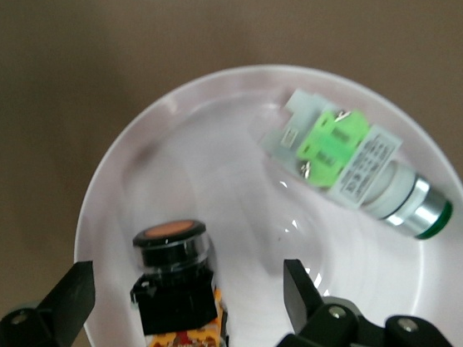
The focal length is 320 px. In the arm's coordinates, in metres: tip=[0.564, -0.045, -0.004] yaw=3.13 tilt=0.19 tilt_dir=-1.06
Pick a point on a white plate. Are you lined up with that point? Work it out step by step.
White plate: at (188, 159)
Spot straight below the gripper: (188, 266)
Error right in the image ≈ 0.000 m
Error up in the image ≈ 0.054 m
Image right, in the arm's axes = (cos(yaw), sin(yaw)) = (cos(3.13), sin(3.13)) = (-1.000, 0.012)
Image up, in the arm's axes = (-sin(yaw), cos(yaw)) = (-0.012, -1.000)
Move = error right * image right + error up * image up = 0.000 * (-1.000, 0.012) + 0.054 * (-0.012, -1.000) = (-0.001, -0.054) m
New position = tip + move = (0.564, -0.045) + (-0.001, -0.054) = (0.563, -0.099) m
Length of the move = sqrt((-0.001)^2 + (-0.054)^2) = 0.054 m
Lined up (within 0.02 m)? 0.054 >= 0.02, so no
